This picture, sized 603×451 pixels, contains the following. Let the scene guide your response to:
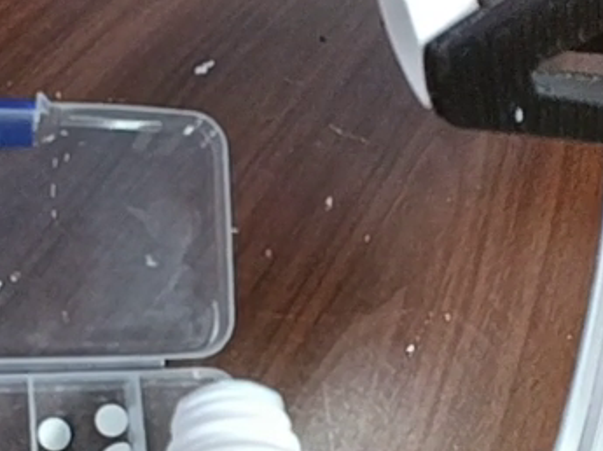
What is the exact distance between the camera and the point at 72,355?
5.60 inches

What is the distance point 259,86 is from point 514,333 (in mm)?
129

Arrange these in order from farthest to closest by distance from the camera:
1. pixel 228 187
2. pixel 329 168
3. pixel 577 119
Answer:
pixel 329 168 → pixel 228 187 → pixel 577 119

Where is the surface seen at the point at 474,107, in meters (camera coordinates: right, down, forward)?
(0.028, -0.019, 0.091)

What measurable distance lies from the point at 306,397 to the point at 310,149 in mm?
85

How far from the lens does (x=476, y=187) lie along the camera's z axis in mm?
230

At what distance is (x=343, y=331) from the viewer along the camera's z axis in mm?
178

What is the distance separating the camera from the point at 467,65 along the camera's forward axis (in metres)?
0.085

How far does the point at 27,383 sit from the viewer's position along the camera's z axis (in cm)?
12.4

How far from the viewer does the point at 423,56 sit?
3.46 inches

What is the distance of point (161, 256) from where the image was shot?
0.539 feet

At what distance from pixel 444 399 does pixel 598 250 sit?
12.2 cm

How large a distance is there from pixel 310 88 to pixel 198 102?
0.045m

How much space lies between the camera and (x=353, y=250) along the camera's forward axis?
19.2cm

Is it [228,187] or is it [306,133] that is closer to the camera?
[228,187]

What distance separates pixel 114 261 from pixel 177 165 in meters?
0.038

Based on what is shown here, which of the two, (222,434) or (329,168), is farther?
(329,168)

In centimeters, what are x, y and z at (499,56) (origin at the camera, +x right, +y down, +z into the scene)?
(3.0, -2.5, 8.3)

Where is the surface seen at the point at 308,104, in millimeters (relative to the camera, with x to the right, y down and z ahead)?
(3, -44, 212)

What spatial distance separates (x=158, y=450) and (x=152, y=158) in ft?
0.287

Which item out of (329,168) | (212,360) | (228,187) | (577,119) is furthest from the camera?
(329,168)

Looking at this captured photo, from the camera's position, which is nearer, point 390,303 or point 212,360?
point 212,360

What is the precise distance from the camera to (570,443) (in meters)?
0.197
